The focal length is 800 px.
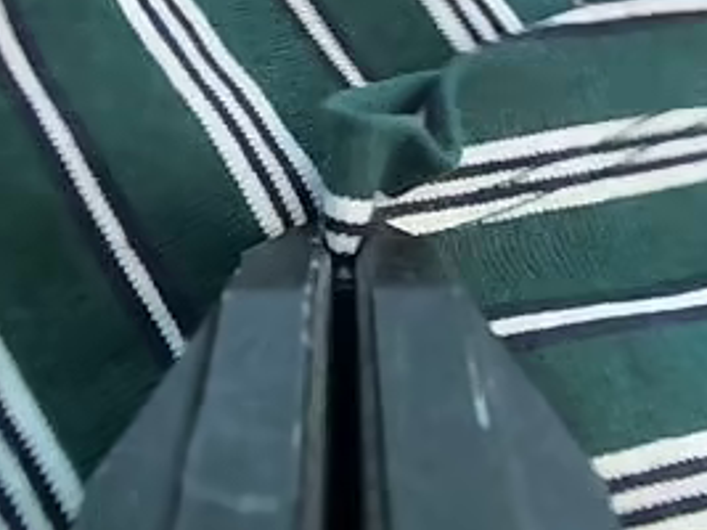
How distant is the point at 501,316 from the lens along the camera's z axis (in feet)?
0.328

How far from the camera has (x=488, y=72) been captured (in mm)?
109

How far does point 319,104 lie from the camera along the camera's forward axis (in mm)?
114

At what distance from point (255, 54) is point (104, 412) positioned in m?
0.055

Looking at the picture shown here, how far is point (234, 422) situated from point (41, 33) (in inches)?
2.76

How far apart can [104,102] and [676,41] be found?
8.1 centimetres

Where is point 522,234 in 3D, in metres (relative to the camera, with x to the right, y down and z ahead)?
(0.022, -0.004, 0.104)

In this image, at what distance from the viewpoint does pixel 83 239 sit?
99mm

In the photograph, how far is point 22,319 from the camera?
3.60 inches

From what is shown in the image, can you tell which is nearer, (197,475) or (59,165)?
(197,475)

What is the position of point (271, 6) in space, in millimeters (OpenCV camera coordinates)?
(-12, -39, 119)

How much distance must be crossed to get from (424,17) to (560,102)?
0.095 ft

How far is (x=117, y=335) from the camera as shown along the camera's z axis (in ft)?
0.305

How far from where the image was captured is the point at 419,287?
0.261 ft

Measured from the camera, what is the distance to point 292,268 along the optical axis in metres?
0.084

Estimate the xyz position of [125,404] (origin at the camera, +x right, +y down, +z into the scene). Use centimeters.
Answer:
(-2.6, 1.6, 9.1)

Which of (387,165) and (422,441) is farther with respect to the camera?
(387,165)

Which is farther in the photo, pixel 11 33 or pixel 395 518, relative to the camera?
pixel 11 33

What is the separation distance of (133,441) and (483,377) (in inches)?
1.16

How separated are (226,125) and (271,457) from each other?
0.058 meters

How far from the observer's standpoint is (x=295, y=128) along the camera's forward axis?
0.111m
